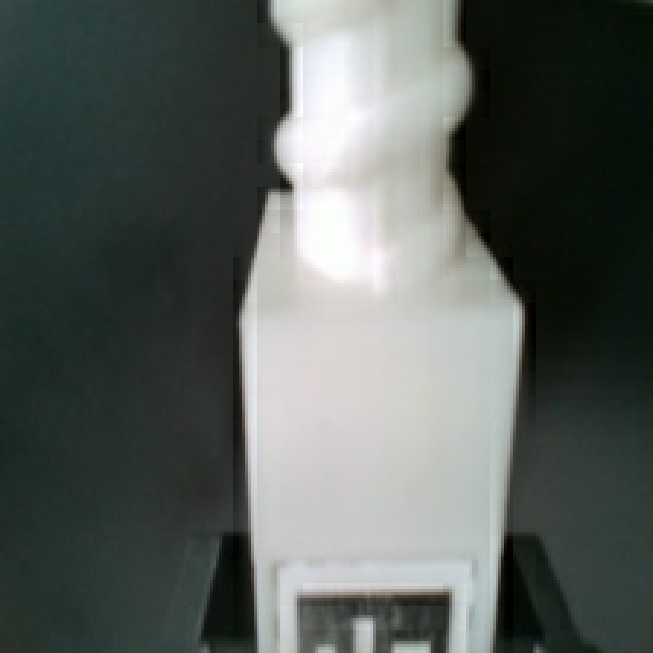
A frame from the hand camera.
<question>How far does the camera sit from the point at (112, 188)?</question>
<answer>81 mm</answer>
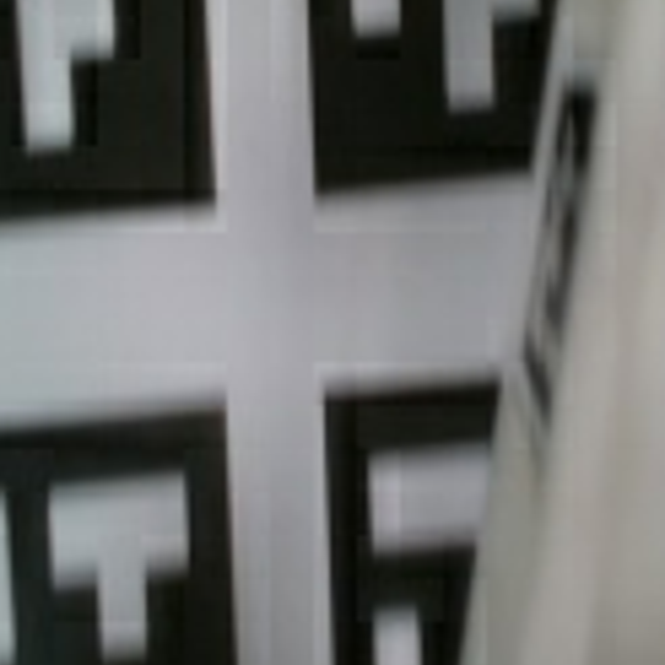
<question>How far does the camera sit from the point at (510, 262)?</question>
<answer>113 mm</answer>
